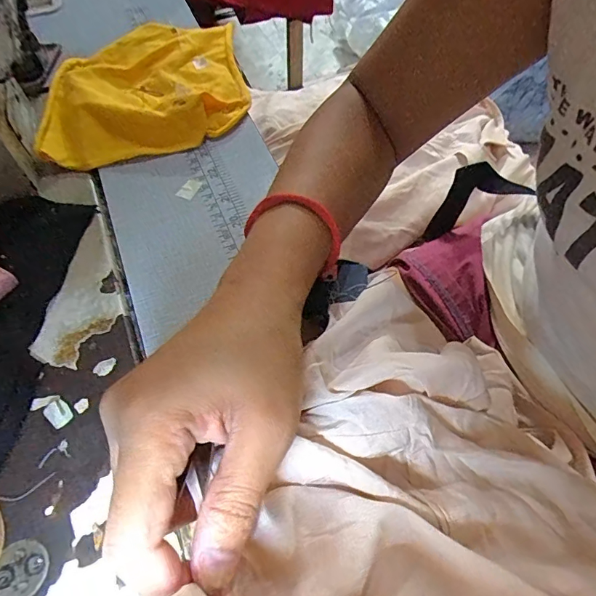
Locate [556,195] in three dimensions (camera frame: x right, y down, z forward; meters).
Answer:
(0.141, -0.056, 0.244)

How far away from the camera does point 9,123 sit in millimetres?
302

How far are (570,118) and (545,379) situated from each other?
183 millimetres

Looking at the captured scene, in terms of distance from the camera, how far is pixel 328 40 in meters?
1.746

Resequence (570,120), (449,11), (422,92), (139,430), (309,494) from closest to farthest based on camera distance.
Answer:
1. (139,430)
2. (309,494)
3. (570,120)
4. (449,11)
5. (422,92)

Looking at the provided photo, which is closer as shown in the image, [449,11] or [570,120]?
[570,120]

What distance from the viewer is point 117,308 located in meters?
0.268

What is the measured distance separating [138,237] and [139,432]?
0.602 feet

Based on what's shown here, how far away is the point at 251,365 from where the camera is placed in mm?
161

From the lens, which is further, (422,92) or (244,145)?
(244,145)

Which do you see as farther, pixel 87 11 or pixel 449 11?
pixel 87 11

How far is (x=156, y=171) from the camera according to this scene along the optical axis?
1.082ft

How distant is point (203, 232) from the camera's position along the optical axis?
0.300 metres

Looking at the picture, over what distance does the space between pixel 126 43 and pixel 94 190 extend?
6.46 inches

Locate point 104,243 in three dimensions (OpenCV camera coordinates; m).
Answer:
(-0.129, -0.037, 0.297)

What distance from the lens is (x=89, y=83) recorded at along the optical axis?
352mm

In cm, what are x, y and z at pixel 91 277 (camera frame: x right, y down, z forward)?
(-13.0, -1.3, 28.1)

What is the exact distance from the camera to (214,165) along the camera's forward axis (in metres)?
0.334

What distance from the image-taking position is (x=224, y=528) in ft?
0.477

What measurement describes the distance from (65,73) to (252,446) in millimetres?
354

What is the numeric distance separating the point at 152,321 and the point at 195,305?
26 millimetres

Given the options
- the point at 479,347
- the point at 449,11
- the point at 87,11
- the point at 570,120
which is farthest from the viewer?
the point at 87,11

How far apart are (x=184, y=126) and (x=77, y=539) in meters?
0.275
